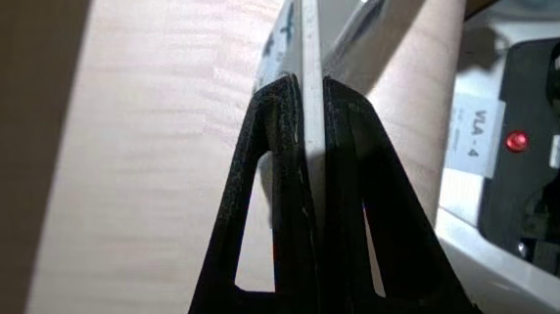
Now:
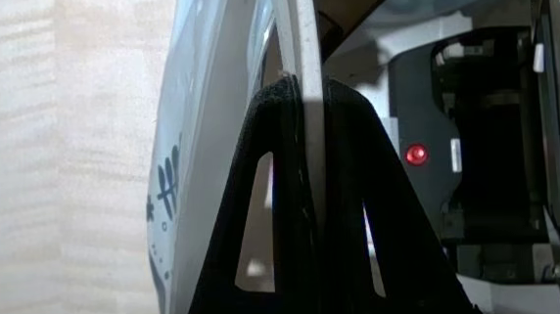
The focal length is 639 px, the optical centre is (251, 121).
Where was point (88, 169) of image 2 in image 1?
[251, 11]
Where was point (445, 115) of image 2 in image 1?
[554, 113]
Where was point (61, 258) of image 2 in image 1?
[212, 79]
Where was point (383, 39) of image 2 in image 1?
[504, 27]
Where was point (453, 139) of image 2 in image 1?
[557, 135]
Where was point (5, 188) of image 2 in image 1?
[178, 13]
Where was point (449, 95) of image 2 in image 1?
out of view
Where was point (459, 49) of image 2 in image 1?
out of view
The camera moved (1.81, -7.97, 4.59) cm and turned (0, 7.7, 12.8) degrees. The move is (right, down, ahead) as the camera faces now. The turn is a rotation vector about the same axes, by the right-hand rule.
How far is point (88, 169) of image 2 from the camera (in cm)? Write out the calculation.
Same point in image 1: (251, 11)
Lens distortion: small
Without the rotation = (251, 11) rotated by (0, -7.7, -12.8) degrees = (141, 22)
Disparity in y = 22 − 169 = -147 px
Pixels from centre = 22 − 121 = -99 px
Depth = (focal length × move down − pixels from centre × move ahead) ÷ disparity = (639 × (-7.97) − (-99) × 4.59) ÷ (-147) = (-5092.83 − (-454.41)) ÷ (-147) = -4638.42 ÷ (-147) = 31.6 cm
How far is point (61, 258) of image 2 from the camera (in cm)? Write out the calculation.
Same point in image 1: (212, 79)
Lens distortion: small
Without the rotation = (212, 79) rotated by (0, -7.7, -12.8) degrees = (117, 98)
Disparity in y = 98 − 258 = -160 px
Pixels from centre = 98 − 121 = -23 px
Depth = (focal length × move down − pixels from centre × move ahead) ÷ disparity = (639 × (-7.97) − (-23) × 4.59) ÷ (-160) = (-5092.83 − (-105.57)) ÷ (-160) = -4987.26 ÷ (-160) = 31.2 cm
